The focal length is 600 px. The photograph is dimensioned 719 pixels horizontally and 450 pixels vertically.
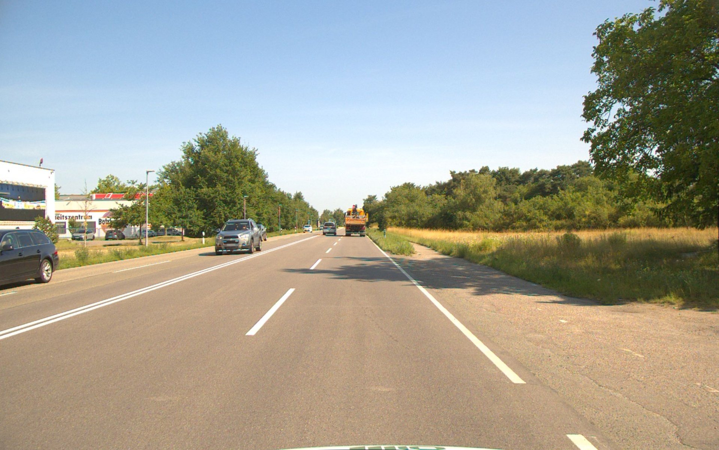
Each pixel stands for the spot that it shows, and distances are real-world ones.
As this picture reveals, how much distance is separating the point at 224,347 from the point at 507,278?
12.4 m

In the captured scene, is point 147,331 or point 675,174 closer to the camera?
point 147,331

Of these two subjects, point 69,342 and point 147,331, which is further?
point 147,331

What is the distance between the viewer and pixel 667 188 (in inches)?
919

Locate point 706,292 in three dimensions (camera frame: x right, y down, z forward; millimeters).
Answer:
(7251, 1436, 12856)

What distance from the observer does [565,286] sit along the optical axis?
1588cm

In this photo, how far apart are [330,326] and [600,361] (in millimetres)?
3887

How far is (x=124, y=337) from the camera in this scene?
317 inches

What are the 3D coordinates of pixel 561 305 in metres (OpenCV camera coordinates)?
(4.08, 1.65, 12.54)

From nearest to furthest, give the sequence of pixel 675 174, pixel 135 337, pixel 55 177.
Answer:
pixel 135 337, pixel 675 174, pixel 55 177

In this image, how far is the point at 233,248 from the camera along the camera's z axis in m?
30.9

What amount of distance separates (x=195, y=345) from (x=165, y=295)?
17.8ft

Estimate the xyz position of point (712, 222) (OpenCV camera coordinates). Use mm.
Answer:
(12738, 30, 22161)

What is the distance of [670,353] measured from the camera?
25.8ft

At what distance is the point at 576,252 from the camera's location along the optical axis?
944 inches

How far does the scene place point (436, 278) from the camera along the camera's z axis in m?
17.8

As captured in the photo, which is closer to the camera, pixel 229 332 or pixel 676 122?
pixel 229 332

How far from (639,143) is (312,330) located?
1411 centimetres

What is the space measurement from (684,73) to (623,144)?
283 cm

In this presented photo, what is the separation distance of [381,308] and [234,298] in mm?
3220

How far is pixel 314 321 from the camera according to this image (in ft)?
31.7

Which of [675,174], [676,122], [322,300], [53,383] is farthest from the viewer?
[675,174]

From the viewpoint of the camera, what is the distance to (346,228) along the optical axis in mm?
73860
